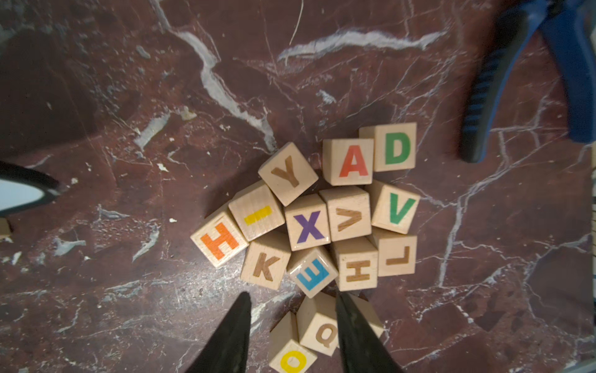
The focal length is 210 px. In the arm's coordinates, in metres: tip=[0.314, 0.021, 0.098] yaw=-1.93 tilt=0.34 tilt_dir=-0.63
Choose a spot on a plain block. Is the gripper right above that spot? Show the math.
Plain block: pixel (288, 174)
Going straight down, the gripper lands at: (286, 245)
Error right in the picture ~ 0.001 m
Error up in the picture ~ 0.049 m
Picture right, in the arm's axes = (cos(yaw), sin(yaw)) = (cos(-1.93), sin(-1.93)) = (-0.352, -0.936)
Picture up, in the arm's axes = (-sin(yaw), cos(yaw)) = (0.936, -0.352)
Move = error right * picture right + error up * picture up = 0.001 * (-0.352, -0.936) + 0.049 * (0.936, -0.352) = (0.046, -0.018) m
New position = tip + move = (0.314, 0.021) + (0.046, -0.018) = (0.360, 0.003) m
Length of the move = sqrt(0.046**2 + (-0.018)**2) = 0.049 m
Lined up (within 0.02 m)? 0.049 >= 0.02, so no
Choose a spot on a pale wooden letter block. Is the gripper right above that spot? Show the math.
Pale wooden letter block: pixel (268, 253)
Going straight down, the gripper lands at: (286, 245)
Error right in the picture ~ -0.013 m
Error up in the picture ~ -0.004 m
Picture right, in the arm's axes = (cos(yaw), sin(yaw)) = (cos(-1.93), sin(-1.93)) = (-0.352, -0.936)
Picture up, in the arm's axes = (-sin(yaw), cos(yaw)) = (0.936, -0.352)
Move = error right * picture right + error up * picture up = -0.013 * (-0.352, -0.936) + (-0.004) * (0.936, -0.352) = (0.001, 0.014) m
New position = tip + move = (0.314, 0.021) + (0.001, 0.014) = (0.315, 0.035) m
Length of the move = sqrt(0.001**2 + 0.014**2) = 0.014 m
Lined up (within 0.02 m)? 0.014 < 0.02, so yes
